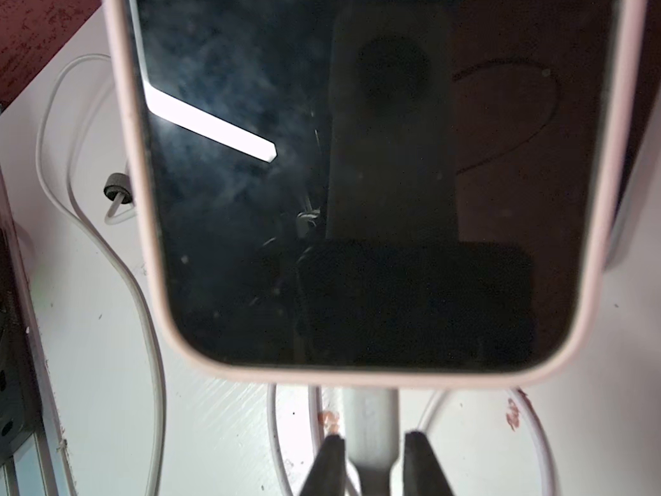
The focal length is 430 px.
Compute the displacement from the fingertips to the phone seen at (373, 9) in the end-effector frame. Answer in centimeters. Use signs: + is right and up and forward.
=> [0.0, 8.5, 0.0]
